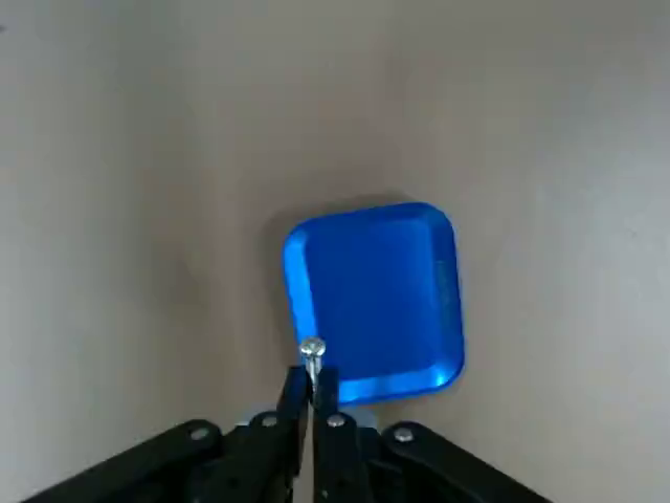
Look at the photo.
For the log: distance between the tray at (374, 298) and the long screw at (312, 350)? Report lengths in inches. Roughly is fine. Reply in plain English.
In the real scene, the tray at (374, 298) and the long screw at (312, 350) are separated by 2 inches, point to point.
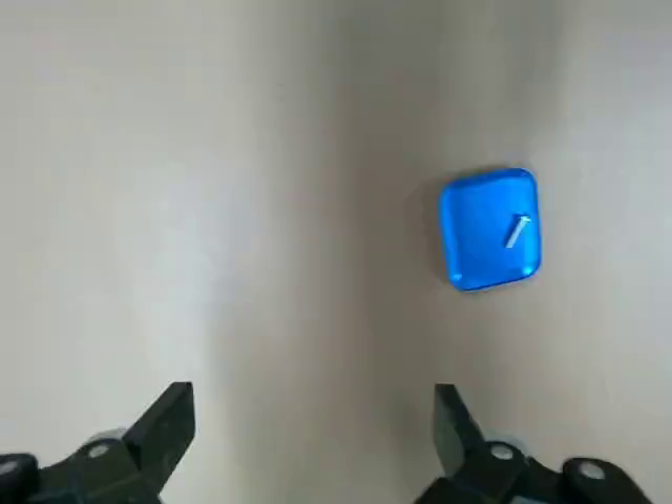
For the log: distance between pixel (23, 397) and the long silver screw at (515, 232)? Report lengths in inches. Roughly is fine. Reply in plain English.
In the real scene, pixel (23, 397) and the long silver screw at (515, 232) are separated by 21 inches, point to point.
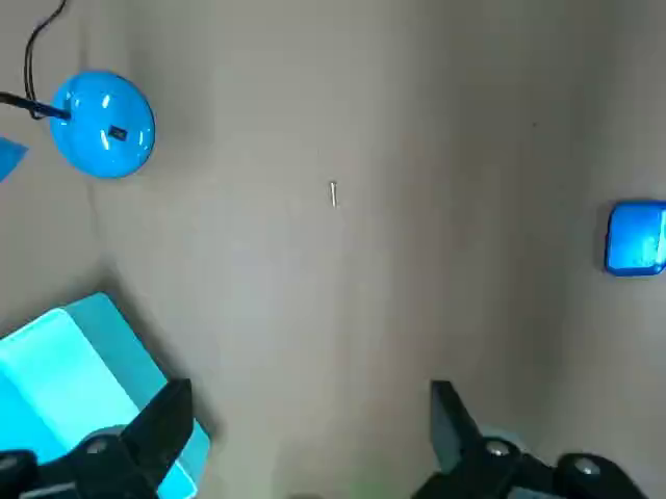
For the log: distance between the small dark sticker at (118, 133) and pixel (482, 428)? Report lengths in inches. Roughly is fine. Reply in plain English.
In the real scene, the small dark sticker at (118, 133) and pixel (482, 428) are separated by 28 inches, point to point.
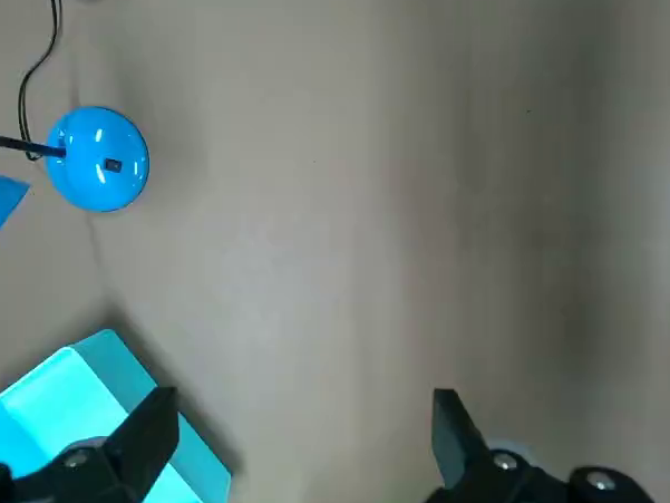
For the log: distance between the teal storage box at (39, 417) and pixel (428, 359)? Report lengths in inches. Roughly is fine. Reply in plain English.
In the real scene, the teal storage box at (39, 417) and pixel (428, 359) are separated by 24 inches, point to point.
